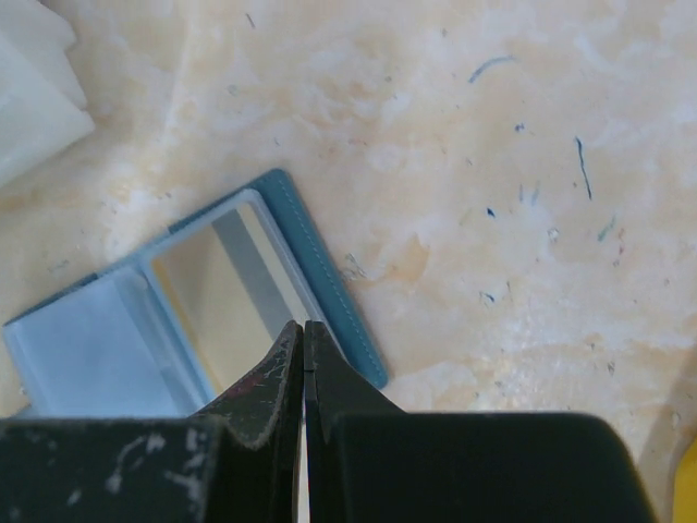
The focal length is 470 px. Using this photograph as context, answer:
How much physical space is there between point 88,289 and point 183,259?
4.7cm

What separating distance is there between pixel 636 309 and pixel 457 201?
0.264 feet

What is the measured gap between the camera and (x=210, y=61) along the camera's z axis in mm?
207

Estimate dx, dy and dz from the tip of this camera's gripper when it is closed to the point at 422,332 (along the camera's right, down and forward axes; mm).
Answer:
(44, 8, 50)

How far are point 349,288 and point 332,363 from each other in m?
0.098

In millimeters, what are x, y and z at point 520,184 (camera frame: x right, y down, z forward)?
(68, -31, 193)

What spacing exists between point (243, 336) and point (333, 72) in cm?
12.1

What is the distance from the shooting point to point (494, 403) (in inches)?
7.70

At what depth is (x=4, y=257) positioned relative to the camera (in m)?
0.221

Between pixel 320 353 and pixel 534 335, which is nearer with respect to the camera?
pixel 320 353

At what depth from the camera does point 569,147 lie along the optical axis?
19.1 cm

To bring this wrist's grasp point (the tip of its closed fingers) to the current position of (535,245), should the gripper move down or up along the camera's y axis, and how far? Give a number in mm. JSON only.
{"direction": "up", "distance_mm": 28}

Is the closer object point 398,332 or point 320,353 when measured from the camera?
point 320,353

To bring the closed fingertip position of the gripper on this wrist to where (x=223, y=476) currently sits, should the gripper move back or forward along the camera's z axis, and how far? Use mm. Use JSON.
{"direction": "back", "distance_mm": 112}

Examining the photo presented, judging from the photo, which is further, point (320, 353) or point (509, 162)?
point (509, 162)

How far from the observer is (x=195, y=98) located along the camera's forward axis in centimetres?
20.8

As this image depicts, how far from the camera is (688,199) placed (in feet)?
0.610

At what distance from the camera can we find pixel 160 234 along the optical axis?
8.35 inches

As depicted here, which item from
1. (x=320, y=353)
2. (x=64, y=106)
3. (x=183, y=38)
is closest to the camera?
(x=320, y=353)

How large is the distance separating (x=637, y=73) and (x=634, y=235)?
0.205 feet

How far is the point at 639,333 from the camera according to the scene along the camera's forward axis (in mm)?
189

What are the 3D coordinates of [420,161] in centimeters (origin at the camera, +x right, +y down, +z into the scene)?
(3.0, -4.1, 19.7)

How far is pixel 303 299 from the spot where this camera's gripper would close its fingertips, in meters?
0.054

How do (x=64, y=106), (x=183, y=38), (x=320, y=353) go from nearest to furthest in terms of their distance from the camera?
(x=320, y=353)
(x=64, y=106)
(x=183, y=38)

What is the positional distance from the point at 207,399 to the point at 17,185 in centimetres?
14.0

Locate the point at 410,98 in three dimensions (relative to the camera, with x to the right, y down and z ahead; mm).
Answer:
(25, -67, 197)

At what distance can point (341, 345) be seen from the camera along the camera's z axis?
201mm
